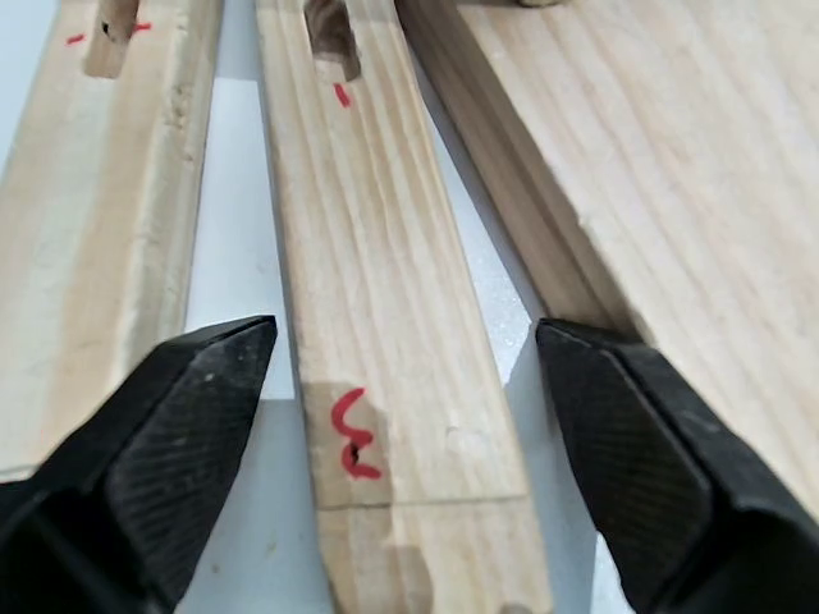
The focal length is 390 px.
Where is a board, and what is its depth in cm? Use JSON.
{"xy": [428, 525], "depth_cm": 7.0}
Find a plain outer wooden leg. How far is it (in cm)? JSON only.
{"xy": [100, 179], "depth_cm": 9.0}
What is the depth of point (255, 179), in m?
0.12
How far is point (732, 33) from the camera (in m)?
0.12
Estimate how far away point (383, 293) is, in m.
0.09
